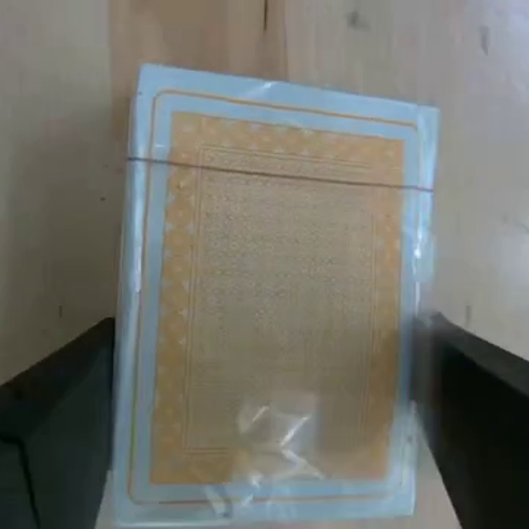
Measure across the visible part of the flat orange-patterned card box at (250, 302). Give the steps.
Physical span: about 5.4 cm
Endpoints: (120, 295), (416, 313)
Apparent span = sqrt((416 - 120)^2 + (313 - 295)^2) = 297 px
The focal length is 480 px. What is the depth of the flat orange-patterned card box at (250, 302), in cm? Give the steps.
Depth = focal length * physical span / apparent span = 480 * 5.4 / 297 = 8.7 cm
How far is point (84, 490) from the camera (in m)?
0.08
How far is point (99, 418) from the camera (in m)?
0.08
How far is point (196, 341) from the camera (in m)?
0.08
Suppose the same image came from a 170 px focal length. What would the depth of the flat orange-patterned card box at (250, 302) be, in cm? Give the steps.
Depth = focal length * physical span / apparent span = 170 * 5.4 / 297 = 3.1 cm
